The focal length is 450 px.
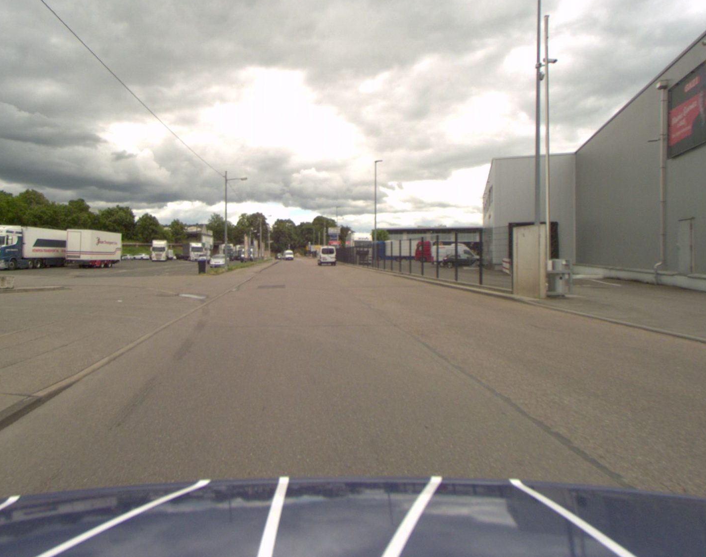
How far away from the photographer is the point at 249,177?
35332 mm

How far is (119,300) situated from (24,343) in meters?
7.16

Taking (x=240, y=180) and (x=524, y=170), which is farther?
(x=524, y=170)

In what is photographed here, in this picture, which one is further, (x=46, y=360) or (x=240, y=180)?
(x=240, y=180)

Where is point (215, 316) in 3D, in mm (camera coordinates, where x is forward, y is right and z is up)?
(11553, -3713, -1003)

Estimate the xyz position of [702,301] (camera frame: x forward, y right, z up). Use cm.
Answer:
(1587, 1051, -63)

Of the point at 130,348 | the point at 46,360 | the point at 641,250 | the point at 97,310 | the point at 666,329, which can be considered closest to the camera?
the point at 46,360

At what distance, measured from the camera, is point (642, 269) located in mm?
25083

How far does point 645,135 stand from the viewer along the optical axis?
2419cm

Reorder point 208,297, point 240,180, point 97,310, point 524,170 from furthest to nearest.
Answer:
point 524,170 > point 240,180 > point 208,297 > point 97,310

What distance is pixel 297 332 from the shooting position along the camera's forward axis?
9125 mm

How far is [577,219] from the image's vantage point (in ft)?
128

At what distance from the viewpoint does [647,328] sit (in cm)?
984

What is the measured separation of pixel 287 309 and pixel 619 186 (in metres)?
23.7

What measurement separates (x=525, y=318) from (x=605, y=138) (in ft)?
81.7

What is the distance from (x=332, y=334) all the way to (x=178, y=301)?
327 inches

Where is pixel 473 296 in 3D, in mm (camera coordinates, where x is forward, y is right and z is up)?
(16178, 3878, -583)

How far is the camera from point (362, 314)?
12.0m

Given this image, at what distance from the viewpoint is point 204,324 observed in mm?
10268

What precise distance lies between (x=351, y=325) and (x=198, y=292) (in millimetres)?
10530

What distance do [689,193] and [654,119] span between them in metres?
5.23

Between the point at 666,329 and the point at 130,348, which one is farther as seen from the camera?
the point at 666,329

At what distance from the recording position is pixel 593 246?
3430 centimetres
